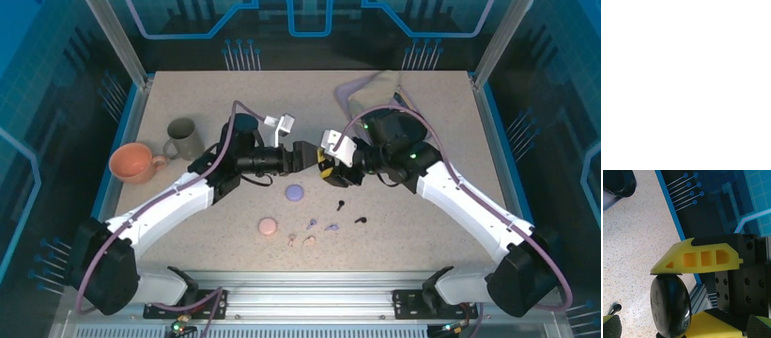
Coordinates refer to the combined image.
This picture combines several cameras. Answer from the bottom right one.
(1) How would the gripper need to translate, in its own coordinates, for its tips to touch the round black charging case near (670, 308)? Give it in metres. Leave out the unit. Count right and up and forward as positive.
Solution: [-0.009, 0.002, 0.011]
